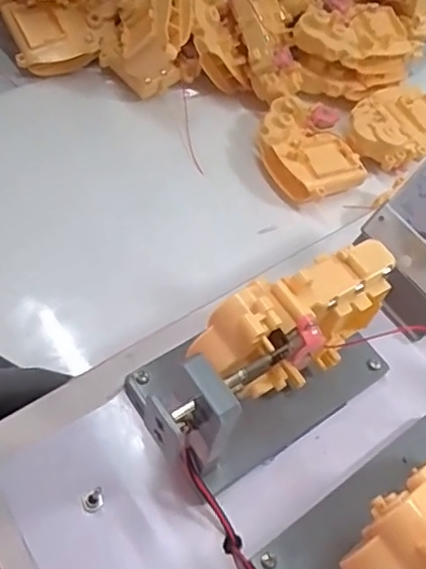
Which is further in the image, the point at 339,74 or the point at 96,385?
the point at 339,74

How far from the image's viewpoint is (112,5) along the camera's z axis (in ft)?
1.63

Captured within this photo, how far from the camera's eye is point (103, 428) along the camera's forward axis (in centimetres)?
29.0

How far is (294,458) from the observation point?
11.70 inches

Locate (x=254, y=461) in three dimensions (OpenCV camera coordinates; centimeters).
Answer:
(1.9, 8.3, 29.0)

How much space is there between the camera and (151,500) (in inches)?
10.95

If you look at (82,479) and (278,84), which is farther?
(278,84)

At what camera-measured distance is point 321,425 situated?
30.6cm

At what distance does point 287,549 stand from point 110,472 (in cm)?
8.4

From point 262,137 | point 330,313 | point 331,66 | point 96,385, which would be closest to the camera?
point 330,313

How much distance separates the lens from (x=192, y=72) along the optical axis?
1.694ft

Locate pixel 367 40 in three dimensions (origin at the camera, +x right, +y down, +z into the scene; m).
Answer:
(0.129, -0.203, 0.492)

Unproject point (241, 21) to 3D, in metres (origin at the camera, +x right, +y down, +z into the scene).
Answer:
(0.023, -0.210, 0.474)

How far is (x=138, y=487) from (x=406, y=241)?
18.5cm

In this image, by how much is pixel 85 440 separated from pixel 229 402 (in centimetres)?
9.8

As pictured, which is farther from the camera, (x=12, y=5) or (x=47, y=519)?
(x=12, y=5)

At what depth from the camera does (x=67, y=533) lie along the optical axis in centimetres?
26.5

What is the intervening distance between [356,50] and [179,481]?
0.38 m

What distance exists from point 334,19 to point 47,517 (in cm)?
43.1

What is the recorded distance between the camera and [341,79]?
0.53m

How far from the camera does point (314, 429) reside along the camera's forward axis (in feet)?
1.00

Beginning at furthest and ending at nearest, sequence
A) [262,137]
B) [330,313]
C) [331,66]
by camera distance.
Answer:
[331,66] → [262,137] → [330,313]

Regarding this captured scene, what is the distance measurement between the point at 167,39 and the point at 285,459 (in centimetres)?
31.6
